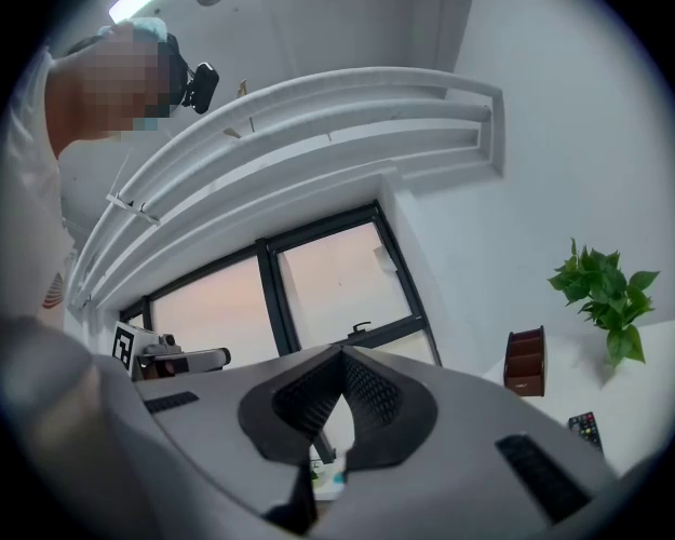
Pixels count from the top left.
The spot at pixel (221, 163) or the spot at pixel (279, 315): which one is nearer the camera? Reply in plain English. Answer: It looks like the spot at pixel (221, 163) is nearer.
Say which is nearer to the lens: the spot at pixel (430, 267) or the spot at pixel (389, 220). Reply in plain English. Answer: The spot at pixel (430, 267), it seems.
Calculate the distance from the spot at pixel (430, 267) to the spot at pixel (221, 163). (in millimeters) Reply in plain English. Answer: 1201 millimetres or so.
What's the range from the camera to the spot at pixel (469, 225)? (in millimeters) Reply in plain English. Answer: 784 millimetres.
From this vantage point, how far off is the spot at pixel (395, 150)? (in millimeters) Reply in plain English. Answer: 943 millimetres.
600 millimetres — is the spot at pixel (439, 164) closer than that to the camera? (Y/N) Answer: N
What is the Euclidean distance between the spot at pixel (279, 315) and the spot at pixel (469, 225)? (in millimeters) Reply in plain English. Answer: I'd say 1290 millimetres.
